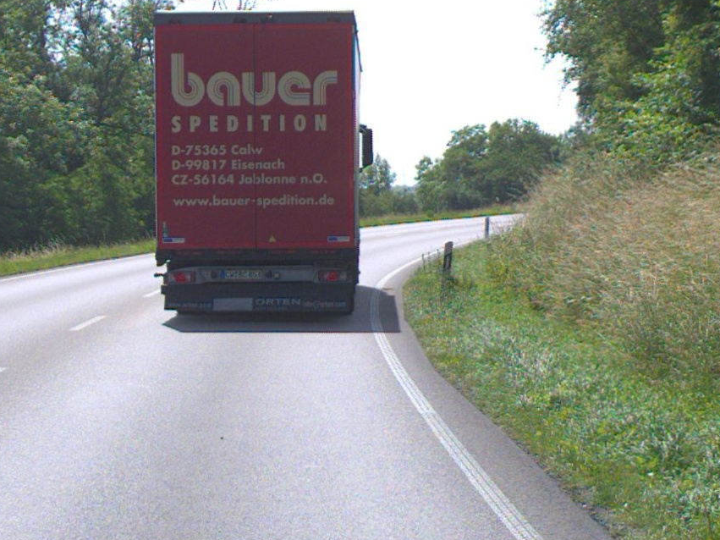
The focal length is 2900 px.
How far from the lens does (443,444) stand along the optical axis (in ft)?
60.4

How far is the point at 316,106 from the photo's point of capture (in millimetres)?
35837

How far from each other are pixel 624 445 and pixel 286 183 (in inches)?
736

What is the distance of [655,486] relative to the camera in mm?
15592

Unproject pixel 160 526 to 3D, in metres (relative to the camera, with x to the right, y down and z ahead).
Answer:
(-0.95, 1.21, 13.75)

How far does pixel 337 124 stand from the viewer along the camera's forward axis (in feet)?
117

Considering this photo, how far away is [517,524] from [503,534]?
0.62m

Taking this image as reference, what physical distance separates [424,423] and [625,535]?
22.0ft

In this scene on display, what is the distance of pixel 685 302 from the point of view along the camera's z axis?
25.4 metres

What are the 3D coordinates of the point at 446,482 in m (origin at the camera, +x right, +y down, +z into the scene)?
(0.48, 1.16, 16.06)

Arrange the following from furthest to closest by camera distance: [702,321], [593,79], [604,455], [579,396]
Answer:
[593,79] → [702,321] → [579,396] → [604,455]

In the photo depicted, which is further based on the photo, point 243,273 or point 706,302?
point 243,273

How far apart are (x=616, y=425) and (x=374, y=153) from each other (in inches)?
708

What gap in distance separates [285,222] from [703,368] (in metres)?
12.5

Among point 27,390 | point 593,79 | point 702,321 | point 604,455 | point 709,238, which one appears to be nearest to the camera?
point 604,455

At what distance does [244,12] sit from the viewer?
3586 centimetres

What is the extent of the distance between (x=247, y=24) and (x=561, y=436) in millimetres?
17632

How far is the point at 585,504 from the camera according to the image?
14.9 m

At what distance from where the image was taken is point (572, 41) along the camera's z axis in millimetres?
61398

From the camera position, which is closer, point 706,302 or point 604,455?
point 604,455

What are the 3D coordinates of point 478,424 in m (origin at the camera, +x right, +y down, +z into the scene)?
(0.81, 1.05, 19.90)

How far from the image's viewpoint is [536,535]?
44.3ft
